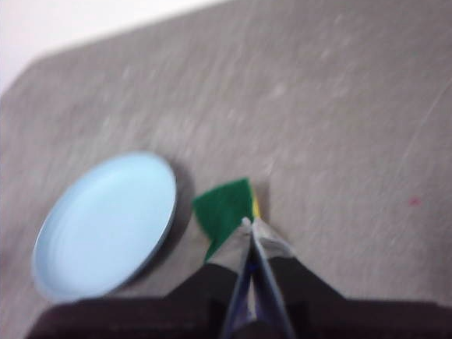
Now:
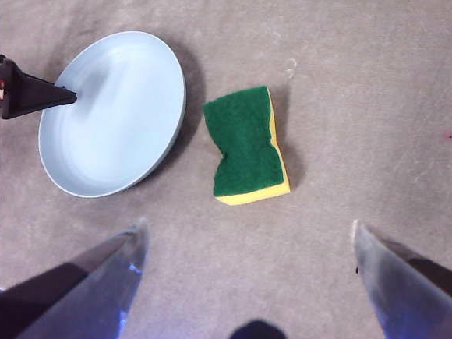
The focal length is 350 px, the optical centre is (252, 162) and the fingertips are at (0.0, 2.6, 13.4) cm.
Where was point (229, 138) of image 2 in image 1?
[216, 224]
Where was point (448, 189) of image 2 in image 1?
[424, 246]
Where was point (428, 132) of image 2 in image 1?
[394, 201]
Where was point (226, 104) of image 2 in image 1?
[212, 197]
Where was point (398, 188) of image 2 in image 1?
[379, 252]
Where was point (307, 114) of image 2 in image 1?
[287, 199]
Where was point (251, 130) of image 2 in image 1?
[236, 214]
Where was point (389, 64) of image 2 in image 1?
[349, 154]
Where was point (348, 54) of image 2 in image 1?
[315, 151]
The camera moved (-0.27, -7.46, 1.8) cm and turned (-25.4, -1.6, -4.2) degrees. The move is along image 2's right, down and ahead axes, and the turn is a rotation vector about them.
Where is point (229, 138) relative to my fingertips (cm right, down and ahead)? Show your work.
In image 1: (216, 224)
Lens distortion: small
With the camera's turn undone = (216, 224) rotated by (25.4, 1.6, 4.2) degrees = (227, 64)
Shift in y = 64 − 138 = -74 px
Pixels from centre = 64 − 162 = -98 px
Depth = (focal length × move down − pixels from centre × move ahead) / shift = (350 × (-7.46) − (-98) × 1.8) / (-74) = (-2611 − (-176.4)) / (-74) = -2434.6 / (-74) = 32.9 cm
Right of the camera = (x − centre x) × depth / focal length = (229 − 252) × 32.9 / 350 = -2.2 cm
Down from the camera = (y − centre y) × depth / focal length = (138 − 162) × 32.9 / 350 = -2.3 cm
From the fingertips = (right, down, depth) − fingertips = (-2.2, -2.3, 32.9) − (0.0, 2.6, 13.4) = (-2.2, -4.9, 19.5) cm
Between the fingers? no
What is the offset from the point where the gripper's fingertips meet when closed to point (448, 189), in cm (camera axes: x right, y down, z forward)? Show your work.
In image 1: (424, 246)
Lens distortion: small
With the camera's turn undone = (424, 246) rotated by (25.4, 1.6, 4.2) degrees = (433, 101)
Shift in y = 101 − 189 = -88 px
Pixels from centre = 101 − 162 = -61 px
Depth = (focal length × move down − pixels from centre × move ahead) / shift = (350 × (-7.46) − (-61) × 1.8) / (-88) = (-2611 − (-109.8)) / (-88) = -2501.2 / (-88) = 28.4 cm
Right of the camera = (x − centre x) × depth / focal length = (448 − 252) × 28.4 / 350 = 15.9 cm
Down from the camera = (y − centre y) × depth / focal length = (189 − 162) × 28.4 / 350 = 2.2 cm
From the fingertips = (right, down, depth) − fingertips = (15.9, 2.2, 28.4) − (0.0, 2.6, 13.4) = (15.9, -0.4, 15.0) cm
Between the fingers? no
